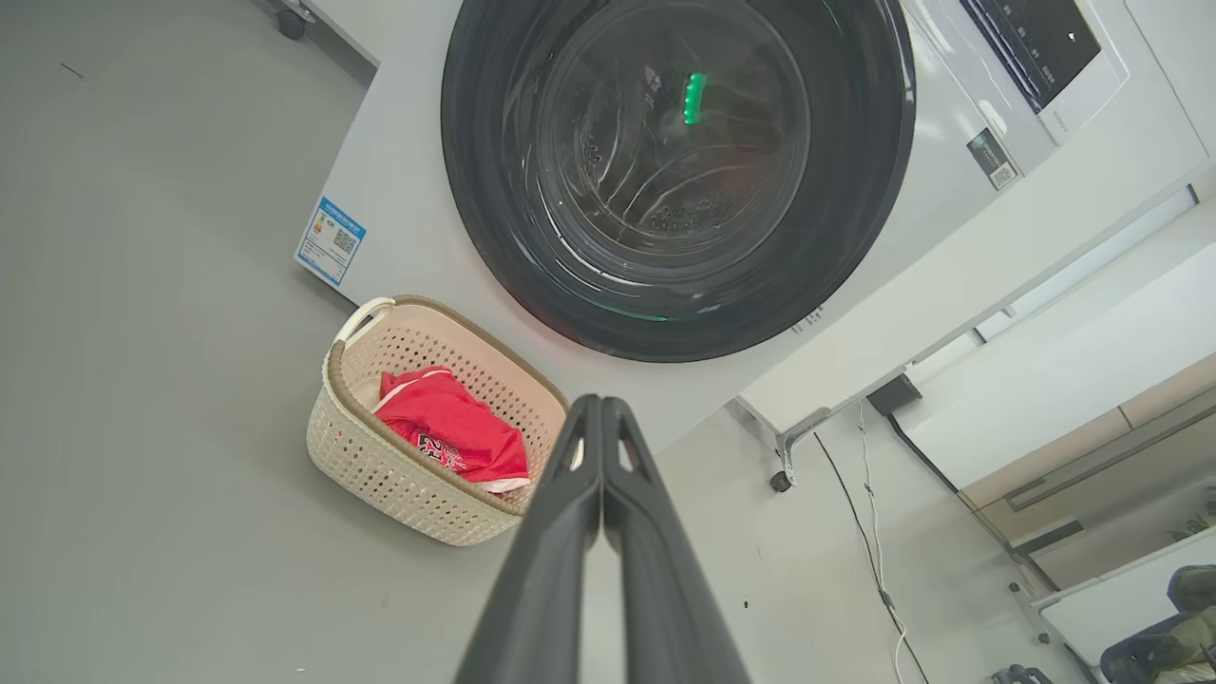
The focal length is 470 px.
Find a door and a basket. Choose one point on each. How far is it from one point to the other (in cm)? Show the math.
Door: pixel (864, 190), depth ≈ 43.7 cm
Basket: pixel (380, 465), depth ≈ 42.0 cm
Offset across the image ≈ 51.9 cm
Depth offset = 43.7 − 42.0 = 1.7 cm
Distance = √(offset across the image² + depth offset²) = √(51.9² + 1.7²) = 51.9 cm
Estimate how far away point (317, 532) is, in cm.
44.6
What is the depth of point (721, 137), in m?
0.467
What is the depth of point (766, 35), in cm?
40.1
